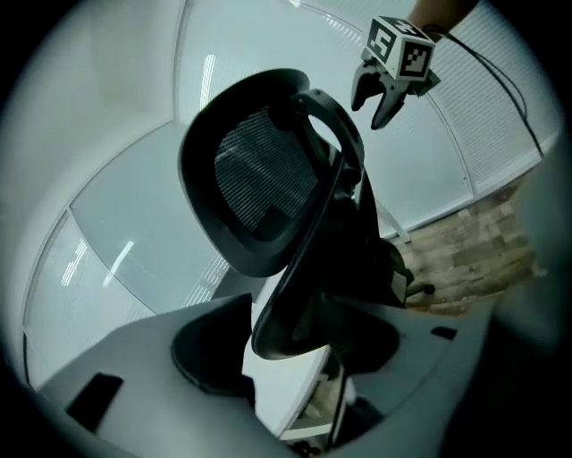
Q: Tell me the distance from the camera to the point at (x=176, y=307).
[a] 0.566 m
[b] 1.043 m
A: a
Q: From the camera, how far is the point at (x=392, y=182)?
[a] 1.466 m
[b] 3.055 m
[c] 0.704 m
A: c
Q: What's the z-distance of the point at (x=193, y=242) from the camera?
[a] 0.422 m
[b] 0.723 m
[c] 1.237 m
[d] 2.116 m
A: b
